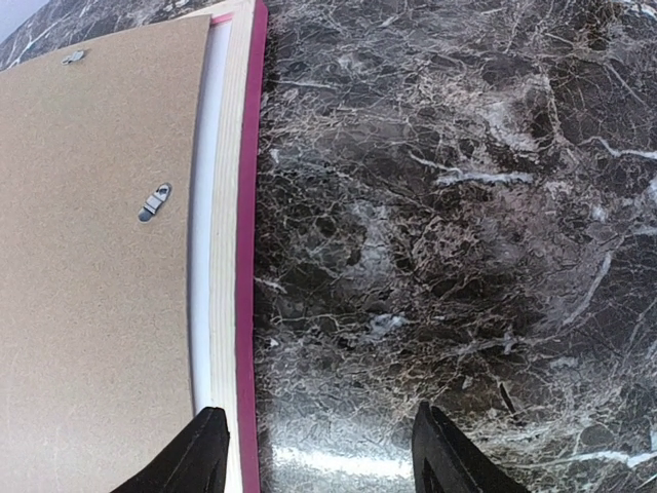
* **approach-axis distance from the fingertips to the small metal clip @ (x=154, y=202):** 0.096 m.
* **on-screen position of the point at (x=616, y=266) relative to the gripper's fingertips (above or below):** Above.
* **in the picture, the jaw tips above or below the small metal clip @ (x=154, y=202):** Below.
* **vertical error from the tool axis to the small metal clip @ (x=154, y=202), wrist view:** 0.036 m up.
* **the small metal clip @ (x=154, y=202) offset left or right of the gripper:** 0.085 m to the left.
